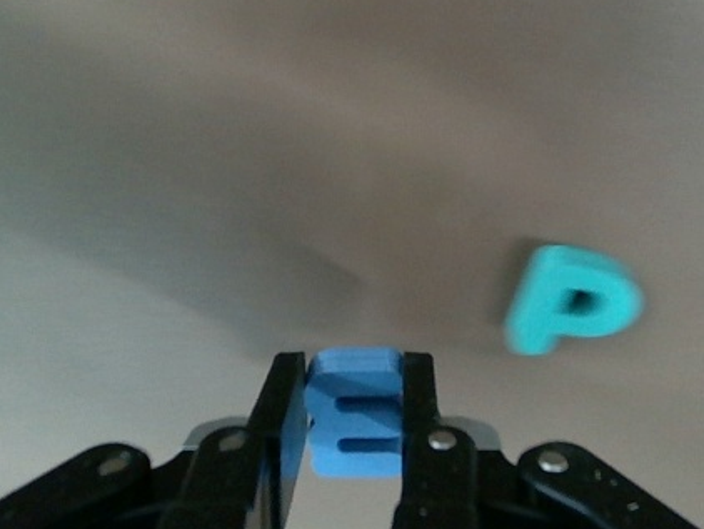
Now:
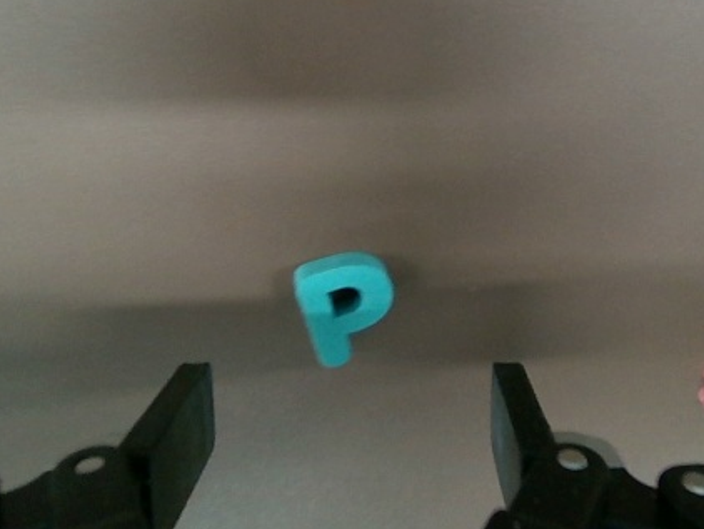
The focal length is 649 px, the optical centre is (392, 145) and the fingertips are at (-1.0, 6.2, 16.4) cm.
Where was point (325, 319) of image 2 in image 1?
[546, 308]
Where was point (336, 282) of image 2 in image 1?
[583, 283]
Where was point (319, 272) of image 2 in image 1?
[572, 265]
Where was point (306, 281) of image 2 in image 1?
[553, 264]
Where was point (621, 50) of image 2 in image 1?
out of view
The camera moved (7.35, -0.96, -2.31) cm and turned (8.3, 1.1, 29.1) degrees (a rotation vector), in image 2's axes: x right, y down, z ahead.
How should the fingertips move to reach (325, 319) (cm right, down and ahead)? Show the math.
Same point in image 1: (546, 308)
Lens distortion: small
Without the rotation = (546, 308) rotated by (-8.3, -1.1, -29.1) degrees = (624, 309)
Parallax in x = 624 - 325 = 299 px
Pixels from centre = 624 - 392 = 232 px
Depth = (focal length · move right - pixels from centre · move ahead) / parallax = (649 · 7.35 - 232 · (-2.31)) / 299 = (4770.15 - (-535.92)) / 299 = 5306.07 / 299 = 17.7 cm
Right of the camera = (x - centre x) · depth / focal length = (325 - 392) · 17.7 / 649 = -1.8 cm
Down from the camera = (y - centre y) · depth / focal length = (319 - 145) · 17.7 / 649 = 4.7 cm
Offset = (right, down, depth) - fingertips = (-1.8, 4.7, 17.7) - (-1.0, 6.2, 16.4) = (-0.8, -1.5, 1.3) cm
Between the fingers? maybe
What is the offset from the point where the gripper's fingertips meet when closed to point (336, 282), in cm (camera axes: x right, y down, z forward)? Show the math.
Same point in image 1: (583, 283)
Lens distortion: small
Without the rotation = (583, 283) rotated by (-8.3, -1.1, -29.1) degrees = (643, 267)
Parallax in x = 643 - 336 = 307 px
Pixels from centre = 643 - 392 = 251 px
Depth = (focal length · move right - pixels from centre · move ahead) / parallax = (649 · 7.35 - 251 · (-2.31)) / 307 = (4770.15 - (-579.81)) / 307 = 5349.96 / 307 = 17.4 cm
Right of the camera = (x - centre x) · depth / focal length = (336 - 392) · 17.4 / 649 = -1.5 cm
Down from the camera = (y - centre y) · depth / focal length = (282 - 145) · 17.4 / 649 = 3.7 cm
Offset = (right, down, depth) - fingertips = (-1.5, 3.7, 17.4) - (-1.0, 6.2, 16.4) = (-0.5, -2.5, 1.0) cm
Between the fingers? no
